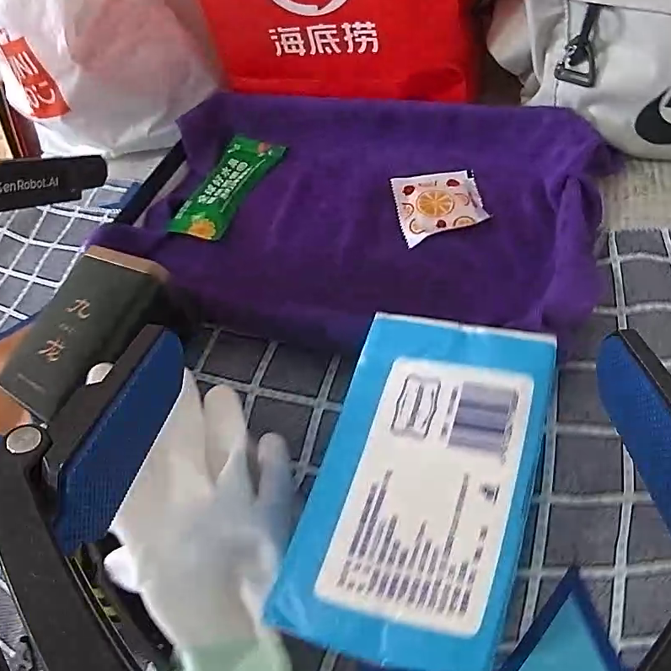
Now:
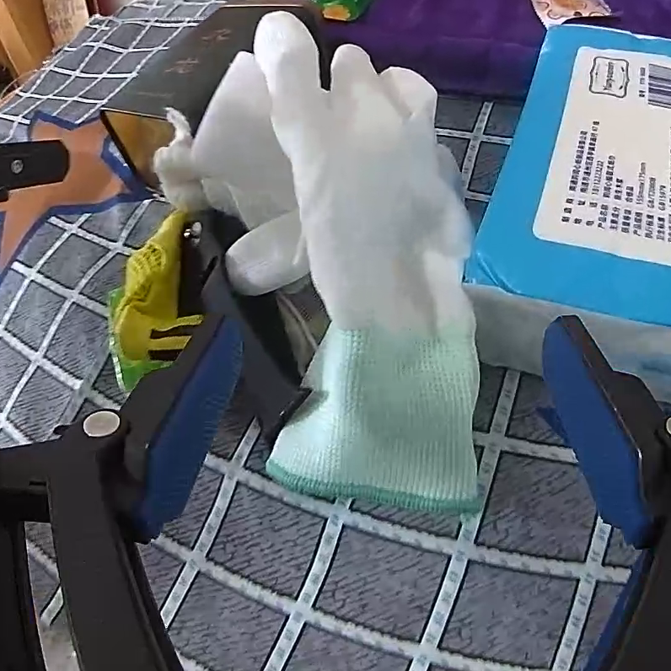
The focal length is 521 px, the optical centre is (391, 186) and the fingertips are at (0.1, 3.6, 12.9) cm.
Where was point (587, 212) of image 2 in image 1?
[361, 577]
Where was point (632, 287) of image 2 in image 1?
[390, 643]
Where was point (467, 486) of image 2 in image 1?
out of view
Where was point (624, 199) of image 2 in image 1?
[396, 563]
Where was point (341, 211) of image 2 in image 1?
[165, 578]
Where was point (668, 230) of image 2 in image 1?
[430, 595]
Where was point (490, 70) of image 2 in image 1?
[329, 339]
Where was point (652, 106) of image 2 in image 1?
[451, 449]
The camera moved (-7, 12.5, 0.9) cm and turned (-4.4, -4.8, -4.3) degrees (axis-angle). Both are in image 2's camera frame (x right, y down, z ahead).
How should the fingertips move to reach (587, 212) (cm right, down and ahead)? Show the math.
Match in image 1: (361, 577)
Lens distortion: too large to triangulate
Depth ≈ 15.7 cm
Right of the camera ≈ 6.3 cm
Down from the camera ≈ 0.8 cm
Offset = (right, down, depth) - fingertips = (6.3, 0.8, 15.7) - (0.1, 3.6, 12.9) = (6.2, -2.8, 2.8) cm
Between the fingers? no
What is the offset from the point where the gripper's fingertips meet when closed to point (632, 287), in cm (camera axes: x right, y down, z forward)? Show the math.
Match in image 1: (390, 643)
Lens distortion: too large to triangulate
Depth ≈ 13.7 cm
Right of the camera ≈ 7.0 cm
Down from the camera ≈ 2.9 cm
Offset = (right, down, depth) - fingertips = (7.0, 2.9, 13.7) - (0.1, 3.6, 12.9) = (6.9, -0.7, 0.8) cm
Between the fingers? no
